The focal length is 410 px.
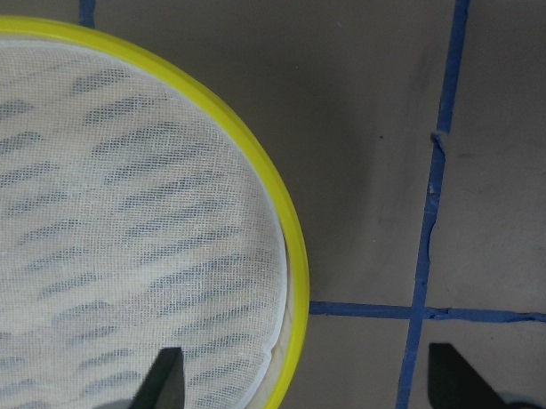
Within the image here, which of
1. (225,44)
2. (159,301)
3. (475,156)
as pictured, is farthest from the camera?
(475,156)

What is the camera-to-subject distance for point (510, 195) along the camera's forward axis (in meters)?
0.295

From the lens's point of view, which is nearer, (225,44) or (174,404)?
(174,404)

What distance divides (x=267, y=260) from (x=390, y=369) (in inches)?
6.84

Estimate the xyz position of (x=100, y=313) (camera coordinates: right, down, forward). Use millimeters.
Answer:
(-83, 52, 198)

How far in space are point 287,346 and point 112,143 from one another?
0.413ft

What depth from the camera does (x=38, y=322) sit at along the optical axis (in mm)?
196

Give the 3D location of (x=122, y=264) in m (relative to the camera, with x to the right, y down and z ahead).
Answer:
(-0.071, 0.028, 0.194)

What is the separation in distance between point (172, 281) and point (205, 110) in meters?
0.083

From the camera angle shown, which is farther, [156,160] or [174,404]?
[156,160]

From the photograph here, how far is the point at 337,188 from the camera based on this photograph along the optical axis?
28.4cm

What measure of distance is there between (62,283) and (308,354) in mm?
181

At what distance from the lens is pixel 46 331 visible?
19.7cm

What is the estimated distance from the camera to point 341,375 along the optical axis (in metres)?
0.308

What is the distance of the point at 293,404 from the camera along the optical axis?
309mm

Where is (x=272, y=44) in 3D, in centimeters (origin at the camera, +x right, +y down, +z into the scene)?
(0.0, -10.3, 26.7)

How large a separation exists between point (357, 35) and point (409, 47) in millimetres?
36

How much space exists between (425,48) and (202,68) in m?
0.147

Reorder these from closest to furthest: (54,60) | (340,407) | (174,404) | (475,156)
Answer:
(174,404)
(54,60)
(475,156)
(340,407)

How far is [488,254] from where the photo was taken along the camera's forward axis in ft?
0.988

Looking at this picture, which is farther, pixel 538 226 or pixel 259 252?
pixel 538 226

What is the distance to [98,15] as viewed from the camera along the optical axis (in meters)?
0.256

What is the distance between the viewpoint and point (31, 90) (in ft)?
0.580
